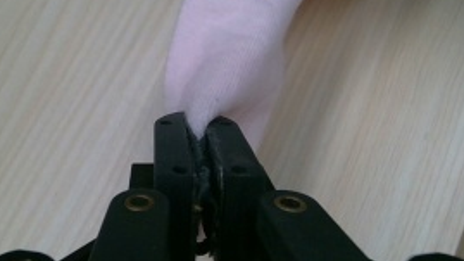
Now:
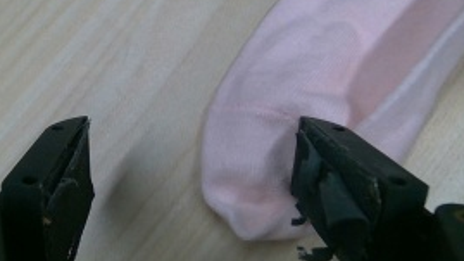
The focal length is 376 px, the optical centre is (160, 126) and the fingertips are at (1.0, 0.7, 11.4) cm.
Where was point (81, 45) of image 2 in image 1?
[119, 123]
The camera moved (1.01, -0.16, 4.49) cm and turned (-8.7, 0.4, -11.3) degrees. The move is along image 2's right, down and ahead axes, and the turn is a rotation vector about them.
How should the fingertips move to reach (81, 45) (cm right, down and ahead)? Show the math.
In image 1: (119, 123)
Lens distortion: small
Without the rotation = (119, 123) rotated by (8.7, -0.4, 11.3) degrees = (123, 57)
Shift in x = 123 - 81 = 42 px
Pixels from centre = 123 - 160 = -37 px
Depth = (focal length · move right - pixels from centre · move ahead) / shift = (376 · 1.01 - (-37) · 4.49) / 42 = (379.76 - (-166.13)) / 42 = 545.89 / 42 = 13.0 cm
Right of the camera = (x - centre x) · depth / focal length = (81 - 160) · 13.0 / 376 = -2.7 cm
Down from the camera = (y - centre y) · depth / focal length = (45 - 126) · 13.0 / 376 = -2.8 cm
Offset = (right, down, depth) - fingertips = (-2.7, -2.8, 13.0) - (1.0, 0.7, 11.4) = (-3.7, -3.5, 1.6) cm
Between the fingers? no
